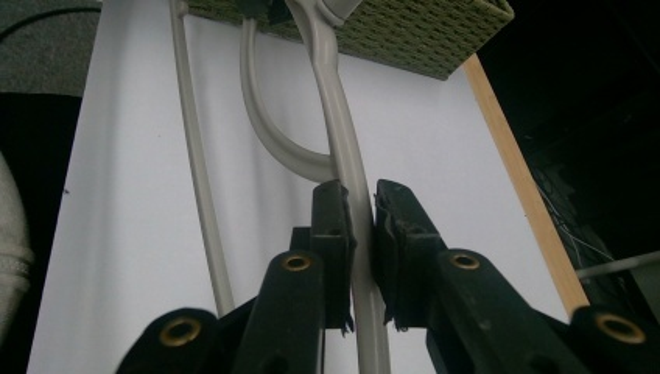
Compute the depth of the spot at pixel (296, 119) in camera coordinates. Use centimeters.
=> 34.5
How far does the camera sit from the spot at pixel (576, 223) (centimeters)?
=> 183.4
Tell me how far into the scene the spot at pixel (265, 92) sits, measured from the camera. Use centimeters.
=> 34.2
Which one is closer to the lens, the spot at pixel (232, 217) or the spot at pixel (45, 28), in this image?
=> spot at pixel (232, 217)
